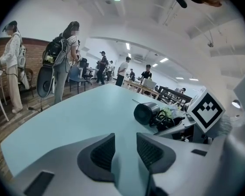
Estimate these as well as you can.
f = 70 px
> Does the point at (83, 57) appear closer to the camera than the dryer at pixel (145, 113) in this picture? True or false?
False
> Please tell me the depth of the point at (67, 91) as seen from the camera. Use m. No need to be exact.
1.79 m
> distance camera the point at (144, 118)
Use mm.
215 mm
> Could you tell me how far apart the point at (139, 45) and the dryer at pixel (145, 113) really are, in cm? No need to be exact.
276 cm
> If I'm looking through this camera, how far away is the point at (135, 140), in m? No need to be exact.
0.16 m
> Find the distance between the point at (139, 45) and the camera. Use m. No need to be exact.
2.04 m
